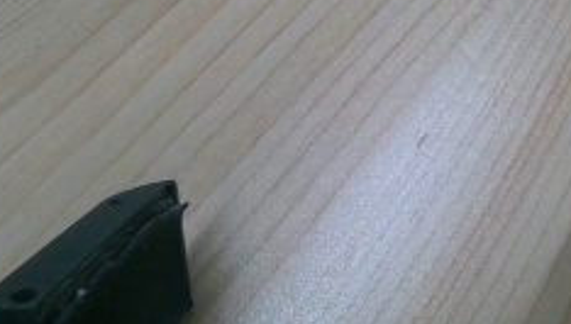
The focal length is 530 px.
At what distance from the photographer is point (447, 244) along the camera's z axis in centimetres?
10.3

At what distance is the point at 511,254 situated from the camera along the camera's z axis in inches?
3.94

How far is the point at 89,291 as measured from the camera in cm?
6.7

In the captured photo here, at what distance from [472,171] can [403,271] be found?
27mm

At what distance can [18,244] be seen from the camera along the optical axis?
0.12 metres

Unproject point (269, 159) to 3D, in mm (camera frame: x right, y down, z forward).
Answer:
(-3, 0, 119)

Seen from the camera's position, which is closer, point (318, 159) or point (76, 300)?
point (76, 300)

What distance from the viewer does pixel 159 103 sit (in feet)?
0.43

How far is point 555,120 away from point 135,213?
8.9 centimetres

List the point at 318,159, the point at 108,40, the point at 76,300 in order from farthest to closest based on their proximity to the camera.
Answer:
1. the point at 108,40
2. the point at 318,159
3. the point at 76,300

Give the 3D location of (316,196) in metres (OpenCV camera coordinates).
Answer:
(0.007, 0.007, 0.113)

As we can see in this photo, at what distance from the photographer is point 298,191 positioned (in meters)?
0.11

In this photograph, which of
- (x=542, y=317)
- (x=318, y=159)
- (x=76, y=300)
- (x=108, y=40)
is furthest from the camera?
(x=108, y=40)

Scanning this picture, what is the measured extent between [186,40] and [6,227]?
0.06 m

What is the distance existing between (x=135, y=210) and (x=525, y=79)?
90 millimetres

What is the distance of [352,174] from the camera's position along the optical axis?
0.11 meters

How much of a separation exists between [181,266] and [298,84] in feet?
0.18

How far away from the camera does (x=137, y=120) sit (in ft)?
0.42

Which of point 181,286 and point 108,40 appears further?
point 108,40

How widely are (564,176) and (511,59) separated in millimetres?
32

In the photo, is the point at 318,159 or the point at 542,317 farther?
the point at 318,159

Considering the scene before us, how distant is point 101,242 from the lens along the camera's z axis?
7.3 cm

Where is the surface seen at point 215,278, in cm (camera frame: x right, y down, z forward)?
(-1.3, 2.3, 10.8)
